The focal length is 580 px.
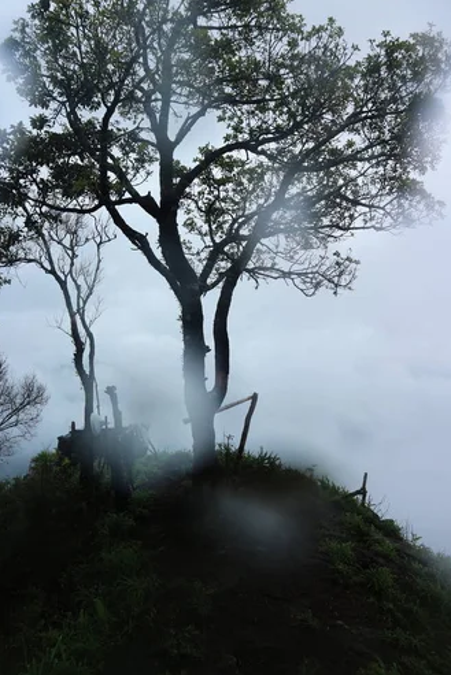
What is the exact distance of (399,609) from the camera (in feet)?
35.5

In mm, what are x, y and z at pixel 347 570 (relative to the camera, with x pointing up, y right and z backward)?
(-4492, 2351, -11298)

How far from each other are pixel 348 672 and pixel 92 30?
43.3ft

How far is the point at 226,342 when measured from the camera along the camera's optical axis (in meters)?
14.8

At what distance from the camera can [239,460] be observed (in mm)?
15160

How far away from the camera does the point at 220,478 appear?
13723mm

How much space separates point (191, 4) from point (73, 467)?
11.9 m

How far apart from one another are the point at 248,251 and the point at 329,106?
4008mm

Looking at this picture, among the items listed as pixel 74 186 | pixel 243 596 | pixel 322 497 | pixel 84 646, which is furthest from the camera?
pixel 322 497

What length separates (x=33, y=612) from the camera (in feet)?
30.7

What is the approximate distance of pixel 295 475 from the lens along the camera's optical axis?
1533cm

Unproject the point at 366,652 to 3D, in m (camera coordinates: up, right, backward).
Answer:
(-4.87, 2.18, -9.06)

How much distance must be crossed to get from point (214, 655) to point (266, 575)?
2.27 m

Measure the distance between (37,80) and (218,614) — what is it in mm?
12008

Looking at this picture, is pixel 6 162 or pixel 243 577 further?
pixel 6 162

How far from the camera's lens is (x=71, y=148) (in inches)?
551

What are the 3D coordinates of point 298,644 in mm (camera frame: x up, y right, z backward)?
(-4736, 1120, -9049)

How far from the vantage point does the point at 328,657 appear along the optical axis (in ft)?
28.8

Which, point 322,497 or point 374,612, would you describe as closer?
point 374,612

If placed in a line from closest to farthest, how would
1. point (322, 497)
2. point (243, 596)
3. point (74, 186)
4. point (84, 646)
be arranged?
point (84, 646)
point (243, 596)
point (74, 186)
point (322, 497)

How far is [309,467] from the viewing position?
660 inches

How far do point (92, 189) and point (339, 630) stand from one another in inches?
410
